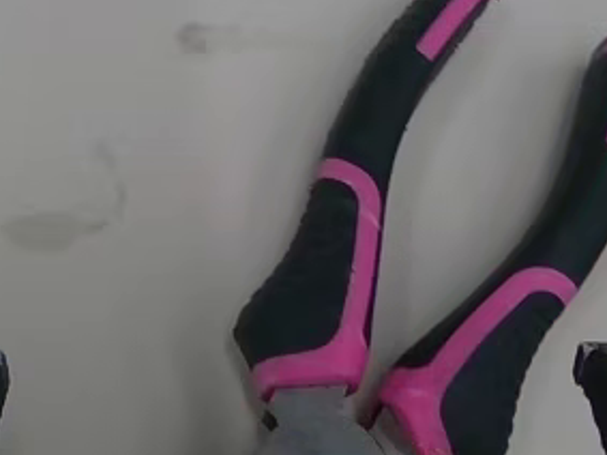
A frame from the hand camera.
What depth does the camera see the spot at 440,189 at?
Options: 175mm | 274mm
175mm

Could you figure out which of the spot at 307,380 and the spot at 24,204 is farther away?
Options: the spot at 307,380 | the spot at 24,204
the spot at 24,204

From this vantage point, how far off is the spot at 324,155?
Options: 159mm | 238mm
159mm

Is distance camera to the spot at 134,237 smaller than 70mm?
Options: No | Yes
No

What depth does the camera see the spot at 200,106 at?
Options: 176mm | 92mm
176mm

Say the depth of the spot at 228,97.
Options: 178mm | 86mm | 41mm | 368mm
178mm

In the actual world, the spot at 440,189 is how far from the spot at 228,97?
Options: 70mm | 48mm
48mm

